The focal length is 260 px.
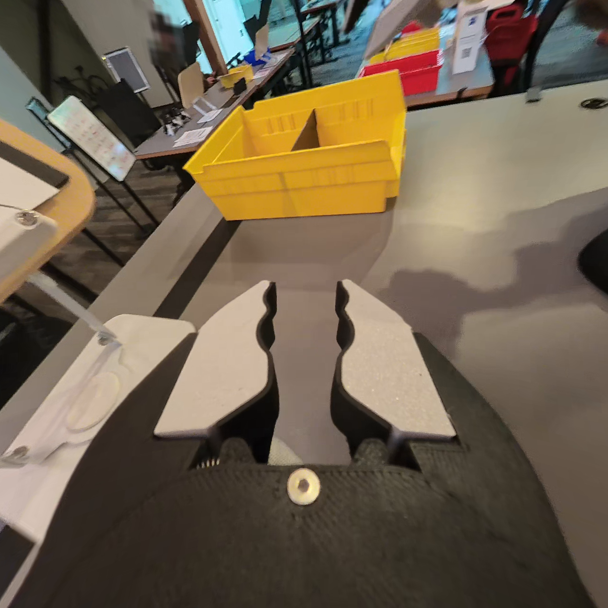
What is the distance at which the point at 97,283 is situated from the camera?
2.503m

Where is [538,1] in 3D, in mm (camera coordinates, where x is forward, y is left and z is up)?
(1897, -1693, 2181)

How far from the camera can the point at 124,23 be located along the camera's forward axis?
4.928m

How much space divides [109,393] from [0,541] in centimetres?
14.2

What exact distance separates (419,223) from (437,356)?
11.83 inches

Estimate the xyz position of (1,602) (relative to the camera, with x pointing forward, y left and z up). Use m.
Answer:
(0.209, 0.244, -0.241)

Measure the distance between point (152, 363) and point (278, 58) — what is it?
3.912 meters

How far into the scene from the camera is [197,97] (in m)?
2.228

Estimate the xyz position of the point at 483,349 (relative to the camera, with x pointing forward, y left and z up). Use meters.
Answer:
(0.228, -0.157, -0.041)

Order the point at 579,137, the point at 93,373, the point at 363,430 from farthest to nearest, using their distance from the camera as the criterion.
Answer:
the point at 579,137 > the point at 93,373 > the point at 363,430

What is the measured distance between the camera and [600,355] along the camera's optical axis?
7.99 inches

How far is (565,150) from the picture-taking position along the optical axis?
0.348 metres

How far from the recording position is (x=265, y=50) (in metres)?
2.935

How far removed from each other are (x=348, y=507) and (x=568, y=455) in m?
0.224

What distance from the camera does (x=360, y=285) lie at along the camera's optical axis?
30.2cm

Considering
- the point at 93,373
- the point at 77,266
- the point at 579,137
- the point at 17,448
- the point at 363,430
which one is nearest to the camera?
the point at 363,430

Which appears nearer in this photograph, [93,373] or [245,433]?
[245,433]

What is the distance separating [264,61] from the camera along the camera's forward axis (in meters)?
2.979

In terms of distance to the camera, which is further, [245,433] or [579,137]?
[579,137]

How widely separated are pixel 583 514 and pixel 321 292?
10.13 inches

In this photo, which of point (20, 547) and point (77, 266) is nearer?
point (20, 547)

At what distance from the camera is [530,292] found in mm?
248

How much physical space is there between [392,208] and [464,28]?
1662 millimetres
